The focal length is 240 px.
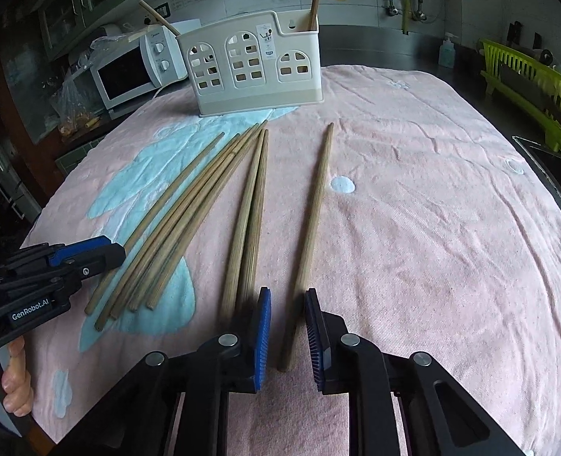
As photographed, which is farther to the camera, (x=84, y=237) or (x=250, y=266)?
(x=84, y=237)

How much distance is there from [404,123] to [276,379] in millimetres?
284

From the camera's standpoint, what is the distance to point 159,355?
65 millimetres

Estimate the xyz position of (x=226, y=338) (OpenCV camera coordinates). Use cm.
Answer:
(-1.9, 3.9, 7.7)

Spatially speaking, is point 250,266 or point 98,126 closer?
point 250,266

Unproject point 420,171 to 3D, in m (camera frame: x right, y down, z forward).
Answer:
(0.123, -0.050, 0.181)

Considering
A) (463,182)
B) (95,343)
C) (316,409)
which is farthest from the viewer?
(463,182)

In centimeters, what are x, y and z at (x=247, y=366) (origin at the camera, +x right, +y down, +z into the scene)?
(-1.1, 4.4, 6.7)

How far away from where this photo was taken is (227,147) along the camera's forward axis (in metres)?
0.24

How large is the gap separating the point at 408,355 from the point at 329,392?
2.39 inches

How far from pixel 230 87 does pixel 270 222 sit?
9.39 inches

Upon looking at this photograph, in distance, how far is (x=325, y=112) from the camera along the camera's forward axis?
27.4 centimetres

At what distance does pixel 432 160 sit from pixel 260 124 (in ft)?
0.66

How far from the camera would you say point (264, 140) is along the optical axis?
0.24 meters

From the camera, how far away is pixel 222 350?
70 millimetres

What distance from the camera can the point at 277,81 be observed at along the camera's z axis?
10.98 inches

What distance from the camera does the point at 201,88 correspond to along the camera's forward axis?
0.30 meters

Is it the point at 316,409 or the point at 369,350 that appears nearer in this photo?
the point at 369,350

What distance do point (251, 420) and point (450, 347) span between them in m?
0.11

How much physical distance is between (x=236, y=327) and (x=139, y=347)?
0.07m

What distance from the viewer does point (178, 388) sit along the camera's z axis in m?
0.06

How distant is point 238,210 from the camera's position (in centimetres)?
18.1

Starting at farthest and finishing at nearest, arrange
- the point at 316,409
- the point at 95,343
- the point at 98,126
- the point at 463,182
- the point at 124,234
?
the point at 98,126 > the point at 124,234 > the point at 463,182 > the point at 95,343 > the point at 316,409
